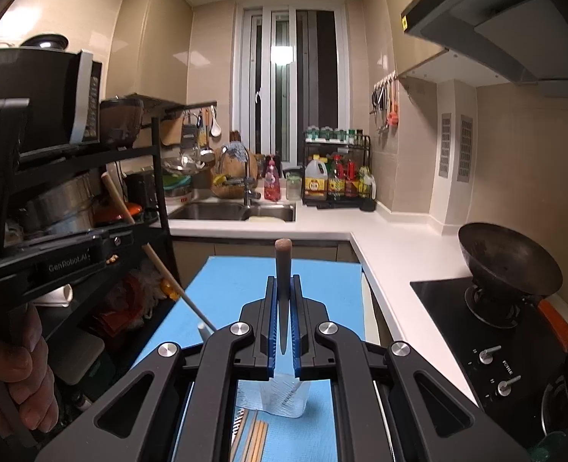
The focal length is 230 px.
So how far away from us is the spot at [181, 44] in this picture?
approx. 1.030 m
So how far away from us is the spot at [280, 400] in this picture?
approx. 0.288 m
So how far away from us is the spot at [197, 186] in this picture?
approx. 1.455 m
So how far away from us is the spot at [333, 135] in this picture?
approx. 1.229 m
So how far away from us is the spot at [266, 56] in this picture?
approx. 1.257 m
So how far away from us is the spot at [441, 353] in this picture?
approx. 0.338 m
